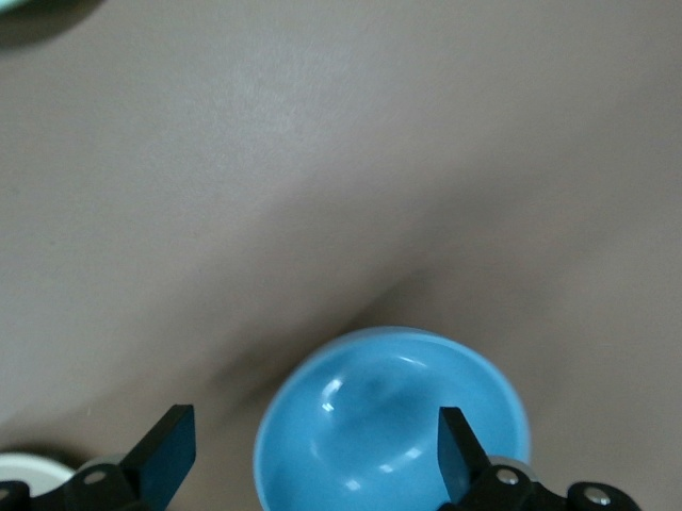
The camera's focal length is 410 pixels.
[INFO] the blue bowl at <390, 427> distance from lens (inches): 10
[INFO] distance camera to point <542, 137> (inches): 9
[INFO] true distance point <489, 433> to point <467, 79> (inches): 8
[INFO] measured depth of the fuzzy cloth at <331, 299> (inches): Not in the image
